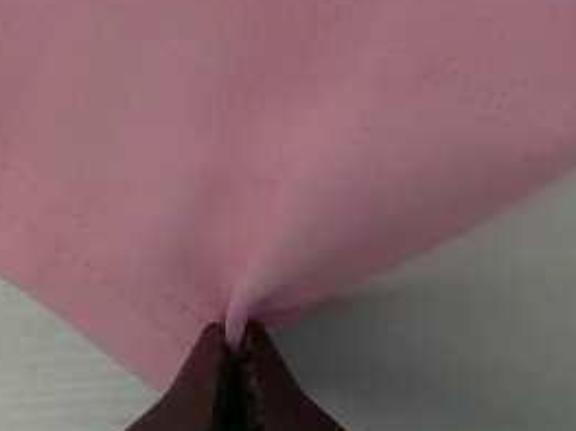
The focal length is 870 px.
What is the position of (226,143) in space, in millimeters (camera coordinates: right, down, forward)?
(-9, -11, 130)

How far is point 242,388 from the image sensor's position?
0.12m

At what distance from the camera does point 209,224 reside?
136mm

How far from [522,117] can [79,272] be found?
76mm

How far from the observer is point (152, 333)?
14.6 cm

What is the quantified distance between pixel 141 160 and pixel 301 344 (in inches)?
1.58

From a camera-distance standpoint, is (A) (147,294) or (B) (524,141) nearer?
(B) (524,141)

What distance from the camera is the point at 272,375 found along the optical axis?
120mm

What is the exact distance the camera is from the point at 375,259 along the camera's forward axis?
0.436 feet

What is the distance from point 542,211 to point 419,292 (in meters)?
0.02

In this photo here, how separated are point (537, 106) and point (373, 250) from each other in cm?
3.2

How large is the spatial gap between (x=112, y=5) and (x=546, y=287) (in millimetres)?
77

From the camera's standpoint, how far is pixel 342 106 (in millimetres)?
123

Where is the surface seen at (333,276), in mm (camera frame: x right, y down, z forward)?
(7, 10, 135)

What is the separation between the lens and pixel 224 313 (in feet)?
0.47

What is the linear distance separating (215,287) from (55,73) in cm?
4.2

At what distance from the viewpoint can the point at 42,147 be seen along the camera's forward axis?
0.448 ft

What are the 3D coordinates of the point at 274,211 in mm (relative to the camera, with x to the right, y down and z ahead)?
(-2, -1, 132)

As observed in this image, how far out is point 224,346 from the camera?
0.14 metres
